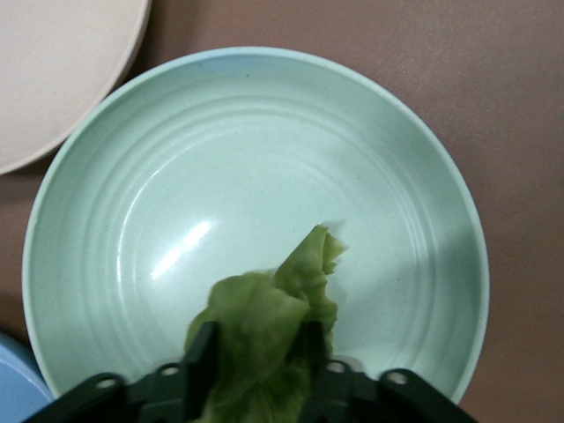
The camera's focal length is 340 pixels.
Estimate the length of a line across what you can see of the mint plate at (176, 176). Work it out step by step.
Physical size ~ 18.4 cm
Edge pixels: (30, 219), (480, 227)
Size in pixels = sqrt((480 - 30)**2 + (227 - 219)**2) = 450 px
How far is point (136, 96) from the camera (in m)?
0.139
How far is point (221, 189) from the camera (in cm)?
16.6
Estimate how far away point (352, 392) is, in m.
0.103
